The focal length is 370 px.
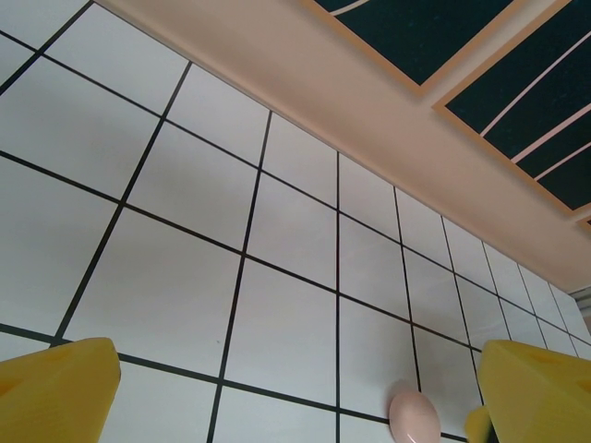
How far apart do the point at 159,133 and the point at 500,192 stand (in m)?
0.482

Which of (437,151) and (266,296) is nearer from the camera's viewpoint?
(266,296)

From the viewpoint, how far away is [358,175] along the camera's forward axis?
0.463 m

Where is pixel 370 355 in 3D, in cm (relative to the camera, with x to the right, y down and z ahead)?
(6.9, 11.9, 32.7)

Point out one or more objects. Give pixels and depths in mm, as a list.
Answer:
- pink case (413,415): 298 mm

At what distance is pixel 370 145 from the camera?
0.492 metres

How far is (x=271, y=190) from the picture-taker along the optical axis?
358mm

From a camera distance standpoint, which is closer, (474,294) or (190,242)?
(190,242)

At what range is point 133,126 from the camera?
0.982 feet

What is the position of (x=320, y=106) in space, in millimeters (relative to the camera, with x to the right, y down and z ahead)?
(34, -145, 453)

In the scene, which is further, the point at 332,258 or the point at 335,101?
the point at 335,101

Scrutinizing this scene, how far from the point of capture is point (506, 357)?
0.081 meters

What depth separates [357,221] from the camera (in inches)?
16.40

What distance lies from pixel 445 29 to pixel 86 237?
1.260 feet

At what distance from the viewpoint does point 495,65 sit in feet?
1.307

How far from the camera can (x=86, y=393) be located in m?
0.079

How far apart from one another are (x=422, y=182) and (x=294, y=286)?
12.22 inches

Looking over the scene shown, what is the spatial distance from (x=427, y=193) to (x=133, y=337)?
1.484 ft
